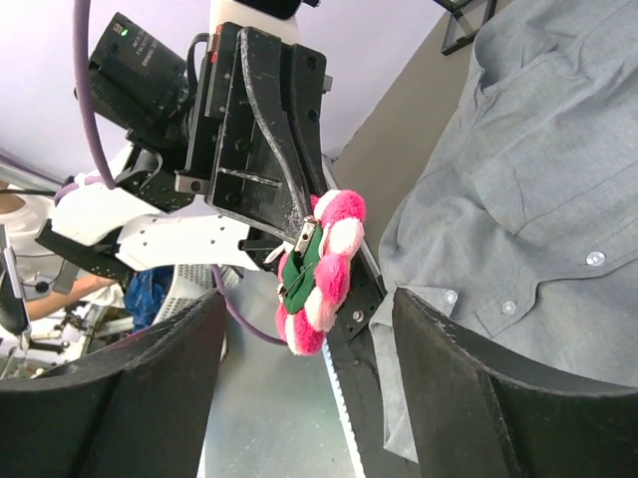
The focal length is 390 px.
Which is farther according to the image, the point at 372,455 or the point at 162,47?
the point at 372,455

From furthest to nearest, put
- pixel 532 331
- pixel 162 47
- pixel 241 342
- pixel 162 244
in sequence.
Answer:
pixel 241 342 → pixel 162 244 → pixel 532 331 → pixel 162 47

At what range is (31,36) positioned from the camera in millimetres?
552

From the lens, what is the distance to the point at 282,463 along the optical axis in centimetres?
49.0

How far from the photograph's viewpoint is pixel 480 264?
1.191 feet

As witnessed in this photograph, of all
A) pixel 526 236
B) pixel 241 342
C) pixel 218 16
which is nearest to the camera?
pixel 218 16

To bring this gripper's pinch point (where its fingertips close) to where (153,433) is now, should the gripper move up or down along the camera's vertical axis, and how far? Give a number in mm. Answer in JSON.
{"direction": "down", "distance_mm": 18}

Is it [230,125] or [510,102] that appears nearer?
[230,125]

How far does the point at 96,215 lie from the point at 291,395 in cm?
33.2

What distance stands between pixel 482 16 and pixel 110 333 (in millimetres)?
3077

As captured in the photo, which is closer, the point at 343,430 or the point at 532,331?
the point at 532,331

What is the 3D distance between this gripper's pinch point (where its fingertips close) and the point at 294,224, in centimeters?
3.8

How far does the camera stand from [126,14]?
556 millimetres

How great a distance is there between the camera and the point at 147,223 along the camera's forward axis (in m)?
0.50

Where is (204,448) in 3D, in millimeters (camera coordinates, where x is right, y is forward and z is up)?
(-199, 677, -361)

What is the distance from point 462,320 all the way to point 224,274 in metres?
0.64

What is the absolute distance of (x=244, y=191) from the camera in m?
0.22

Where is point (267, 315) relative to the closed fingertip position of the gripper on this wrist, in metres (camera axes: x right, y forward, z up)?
(-0.085, 0.526, -0.106)

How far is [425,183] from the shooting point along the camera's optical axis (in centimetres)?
44.1

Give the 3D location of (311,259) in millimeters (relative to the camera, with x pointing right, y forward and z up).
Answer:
(-3, 153, -7)

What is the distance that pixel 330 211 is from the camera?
149mm

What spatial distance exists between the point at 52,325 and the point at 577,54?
308.6cm

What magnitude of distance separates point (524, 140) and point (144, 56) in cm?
32.0

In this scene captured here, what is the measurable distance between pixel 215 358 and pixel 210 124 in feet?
0.48

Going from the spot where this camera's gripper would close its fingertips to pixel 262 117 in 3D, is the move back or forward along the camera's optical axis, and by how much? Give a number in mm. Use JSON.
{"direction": "forward", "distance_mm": 45}

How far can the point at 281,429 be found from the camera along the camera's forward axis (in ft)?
1.70

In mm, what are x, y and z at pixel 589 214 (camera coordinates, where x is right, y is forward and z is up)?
(206, 294, 21)
